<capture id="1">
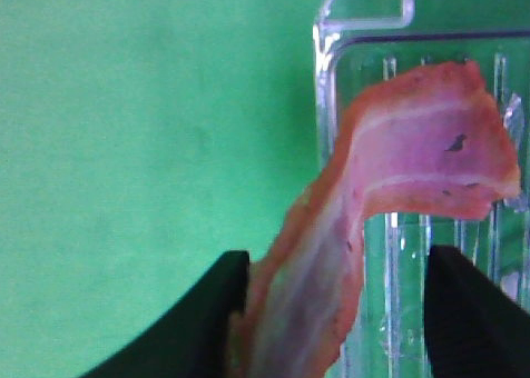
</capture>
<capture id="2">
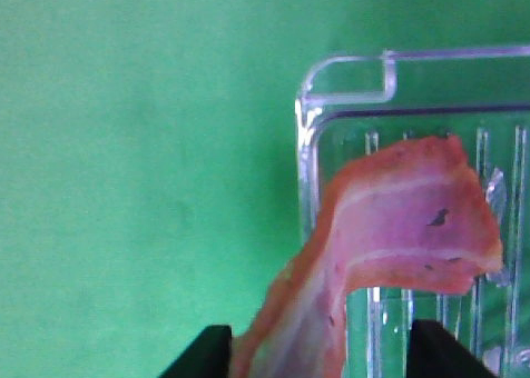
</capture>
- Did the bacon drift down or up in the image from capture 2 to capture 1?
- up
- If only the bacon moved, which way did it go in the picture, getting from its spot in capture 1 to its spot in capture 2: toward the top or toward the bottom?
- toward the bottom
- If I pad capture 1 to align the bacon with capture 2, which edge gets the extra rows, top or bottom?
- top
